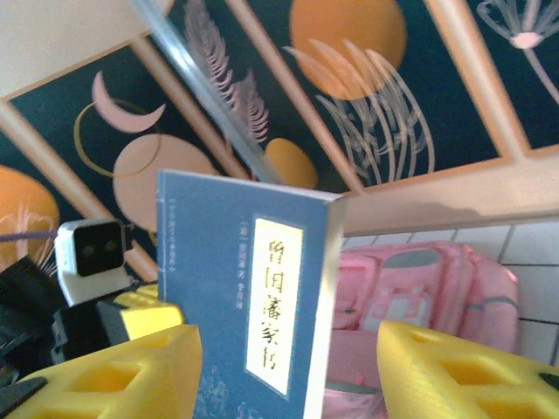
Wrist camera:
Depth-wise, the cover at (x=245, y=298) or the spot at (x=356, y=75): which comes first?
The cover at (x=245, y=298)

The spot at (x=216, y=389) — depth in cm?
22.2 cm

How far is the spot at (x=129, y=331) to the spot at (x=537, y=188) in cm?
63.8 cm

